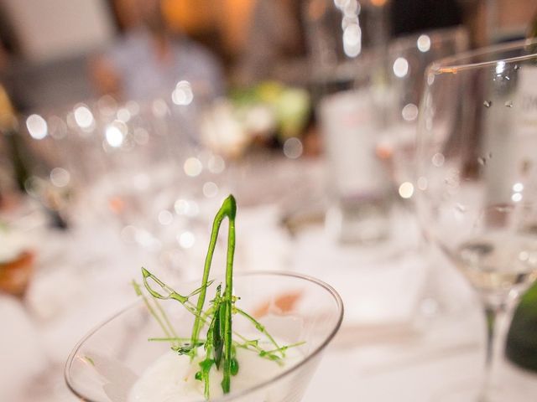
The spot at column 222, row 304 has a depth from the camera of 231 millimetres.
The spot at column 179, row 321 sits 287 millimetres from the camera.
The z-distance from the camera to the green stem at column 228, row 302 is 229 millimetres.
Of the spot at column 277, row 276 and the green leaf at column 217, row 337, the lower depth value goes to the green leaf at column 217, row 337.
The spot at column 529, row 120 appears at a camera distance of 285 millimetres.
